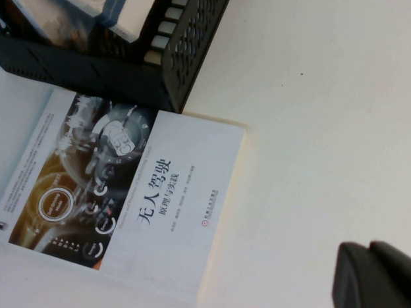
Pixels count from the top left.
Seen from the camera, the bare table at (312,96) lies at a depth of 46.7 centimetres.
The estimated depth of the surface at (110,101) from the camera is 48.9 centimetres.
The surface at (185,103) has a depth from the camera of 48.5 centimetres.
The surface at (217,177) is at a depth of 43.1 centimetres.
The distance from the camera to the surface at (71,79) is 47.9 centimetres.
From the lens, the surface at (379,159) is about 42.7 centimetres away.
